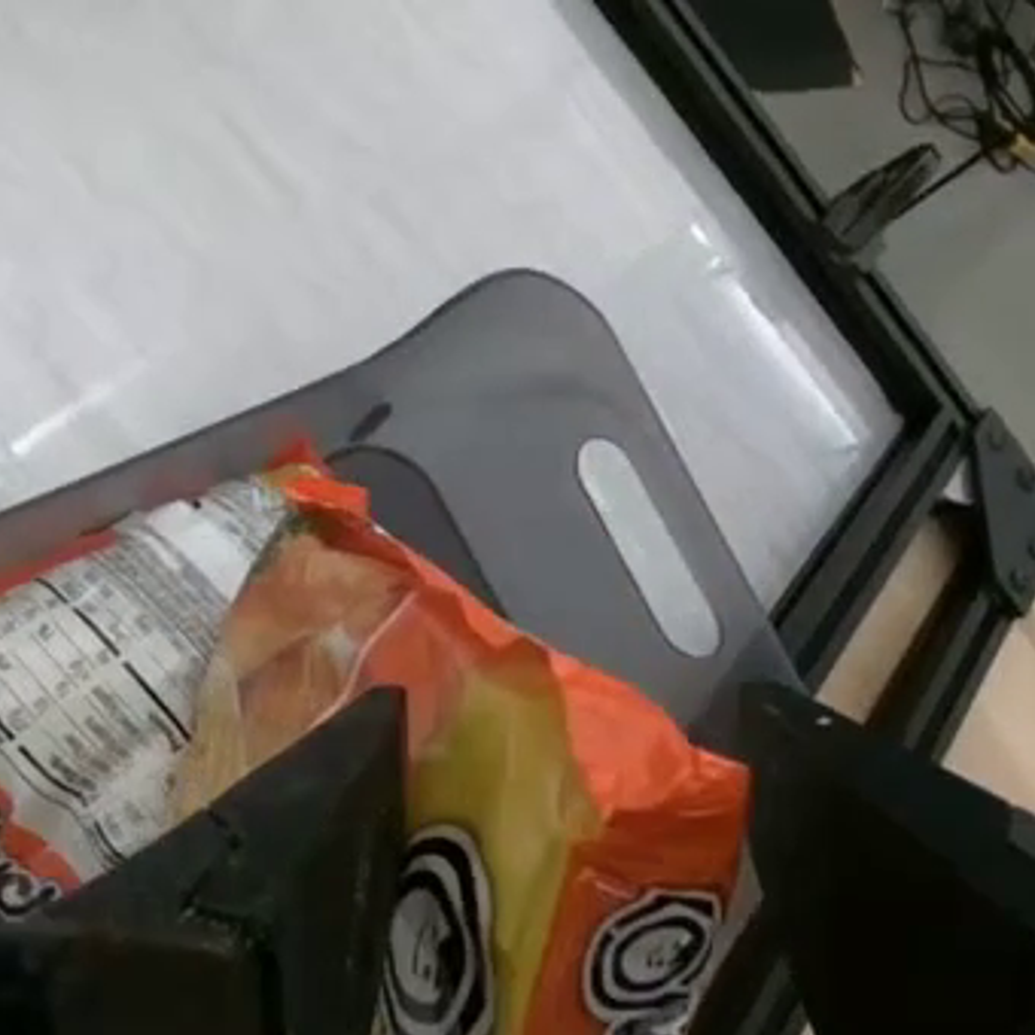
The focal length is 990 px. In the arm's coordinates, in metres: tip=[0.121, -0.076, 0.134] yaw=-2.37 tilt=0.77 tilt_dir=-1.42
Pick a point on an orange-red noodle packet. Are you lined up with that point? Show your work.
Orange-red noodle packet: pixel (406, 732)
Where the gripper would land, going straight down: (218, 761)
Offset right in the picture ≈ -0.021 m (measured parallel to the ground, though from here the point appears right of the landing spot)
Offset up in the picture ≈ -0.003 m
Picture right, in the arm's axes = (cos(yaw), sin(yaw)) = (cos(-2.37), sin(-2.37)) = (-0.717, -0.697)
Picture up, in the arm's axes = (-sin(yaw), cos(yaw)) = (0.697, -0.717)
Move = offset right × picture right + offset up × picture up = -0.021 × (-0.717, -0.697) + (-0.003) × (0.697, -0.717) = (0.013, 0.017) m
New position = tip + move = (0.121, -0.076) + (0.013, 0.017) = (0.134, -0.059) m
Distance to move = √(0.013² + 0.017²) = 0.021 m
Lined up (within 0.02 m)? 0.021 ≥ 0.02, so no
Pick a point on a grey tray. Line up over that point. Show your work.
Grey tray: pixel (531, 397)
Where the gripper would land, going straight down: (218, 761)
Offset right in the picture ≈ 0.092 m
Offset up in the picture ≈ 0.113 m
Picture right, in the arm's axes = (cos(yaw), sin(yaw)) = (cos(-2.37), sin(-2.37)) = (-0.717, -0.697)
Picture up, in the arm's axes = (-sin(yaw), cos(yaw)) = (0.697, -0.717)
Move = offset right × picture right + offset up × picture up = 0.092 × (-0.717, -0.697) + 0.113 × (0.697, -0.717) = (0.013, -0.145) m
New position = tip + move = (0.121, -0.076) + (0.013, -0.145) = (0.134, -0.221) m
Distance to move = √(0.013² + (-0.145)²) = 0.146 m
Lined up before the move (within 0.02 m)? 0.146 ≥ 0.02, so no
